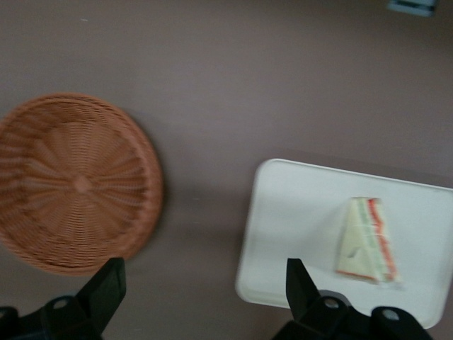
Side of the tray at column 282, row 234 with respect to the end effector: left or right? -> right
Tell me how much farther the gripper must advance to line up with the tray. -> 31.2 centimeters
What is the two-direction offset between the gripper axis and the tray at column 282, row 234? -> 11.1 centimeters right, 10.8 centimeters down
